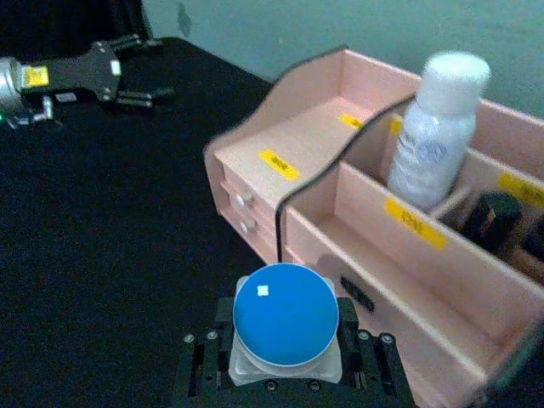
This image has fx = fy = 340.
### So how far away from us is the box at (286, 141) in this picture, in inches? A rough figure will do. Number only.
13

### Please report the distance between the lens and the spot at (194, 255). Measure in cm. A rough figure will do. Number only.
35

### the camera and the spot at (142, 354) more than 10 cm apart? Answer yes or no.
yes

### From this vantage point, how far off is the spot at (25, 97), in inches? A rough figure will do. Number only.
13

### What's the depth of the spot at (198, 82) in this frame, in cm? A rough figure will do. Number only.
64

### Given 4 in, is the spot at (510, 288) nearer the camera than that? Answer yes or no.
no

